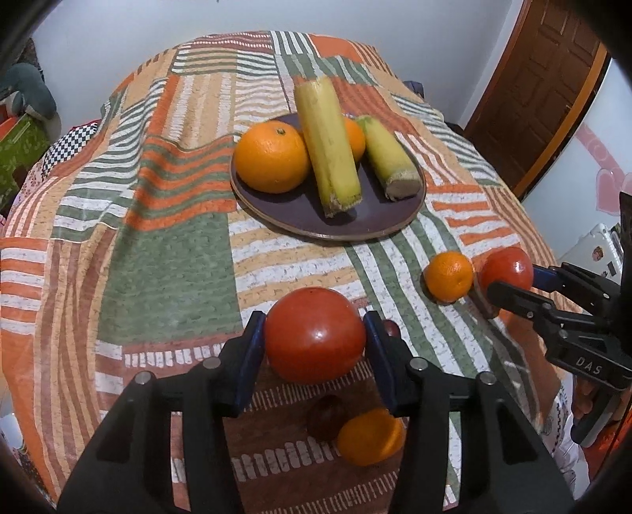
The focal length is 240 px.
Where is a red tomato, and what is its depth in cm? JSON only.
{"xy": [315, 334], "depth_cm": 9.4}
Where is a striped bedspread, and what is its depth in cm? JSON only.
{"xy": [166, 277], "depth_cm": 15.1}
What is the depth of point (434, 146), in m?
0.295
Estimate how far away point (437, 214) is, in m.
0.214
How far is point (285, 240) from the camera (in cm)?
17.9
